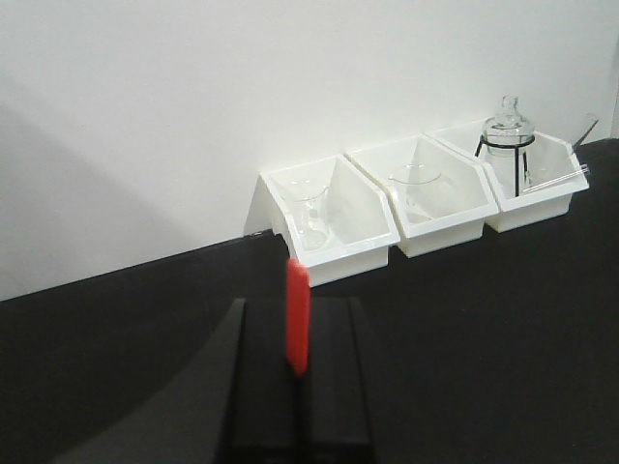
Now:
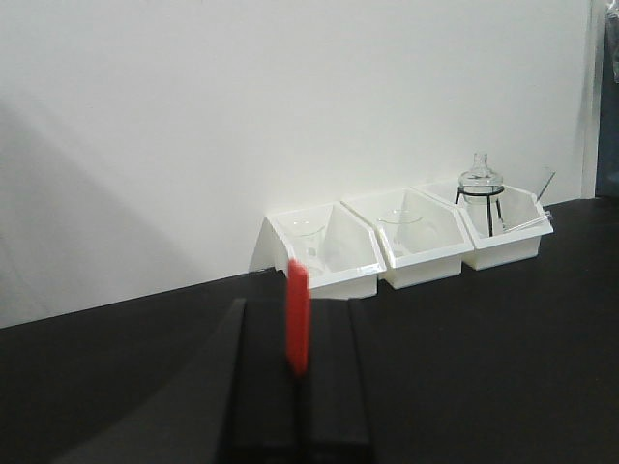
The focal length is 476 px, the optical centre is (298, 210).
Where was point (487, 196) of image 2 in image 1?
[516, 148]
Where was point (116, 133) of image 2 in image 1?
[77, 85]
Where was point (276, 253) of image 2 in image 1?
[273, 216]
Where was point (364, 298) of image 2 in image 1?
[372, 272]
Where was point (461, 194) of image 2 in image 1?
[484, 145]
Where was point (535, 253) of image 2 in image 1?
[566, 210]
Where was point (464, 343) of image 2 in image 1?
[492, 330]
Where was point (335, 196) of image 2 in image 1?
[338, 148]
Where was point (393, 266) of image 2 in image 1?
[407, 235]
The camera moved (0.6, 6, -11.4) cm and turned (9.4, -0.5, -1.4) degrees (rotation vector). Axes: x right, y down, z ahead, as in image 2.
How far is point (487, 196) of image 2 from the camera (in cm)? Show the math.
Match in image 1: (516, 148)
Lens distortion: small
Without the rotation = (516, 148) rotated by (-9.4, 0.5, 1.4) degrees = (520, 232)
Shift in y = 232 − 196 = 36 px
Pixels from centre = 232 − 210 = 22 px
Depth = (focal length × move down − pixels from centre × move ahead) / shift = (476 × 6 − 22 × (-11.4)) / 36 = (2856 − (-250.8)) / 36 = 3106.8 / 36 = 86.3 cm
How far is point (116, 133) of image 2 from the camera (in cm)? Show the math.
Match in image 1: (77, 85)
Lens distortion: small
Without the rotation = (77, 85) rotated by (-9.4, 0.5, 1.4) degrees = (91, 161)
Shift in y = 161 − 133 = 28 px
Pixels from centre = 161 − 210 = -49 px
Depth = (focal length × move down − pixels from centre × move ahead) / shift = (476 × 6 − (-49) × (-11.4)) / 28 = (2856 − 558.6) / 28 = 2297.4 / 28 = 82.0 cm
